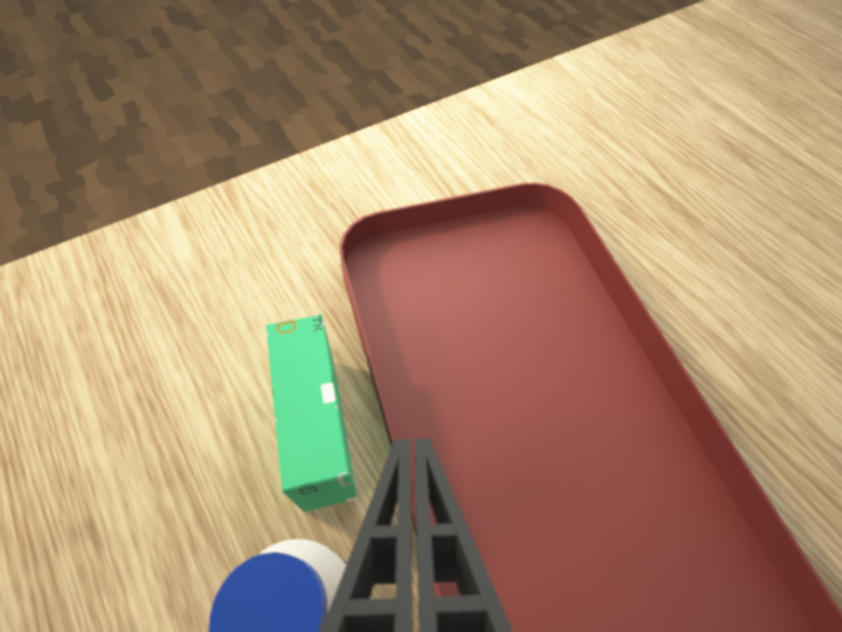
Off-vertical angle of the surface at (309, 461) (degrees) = 90°
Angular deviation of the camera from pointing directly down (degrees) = 31°
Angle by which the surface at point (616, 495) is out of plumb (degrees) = 90°
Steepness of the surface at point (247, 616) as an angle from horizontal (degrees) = 0°
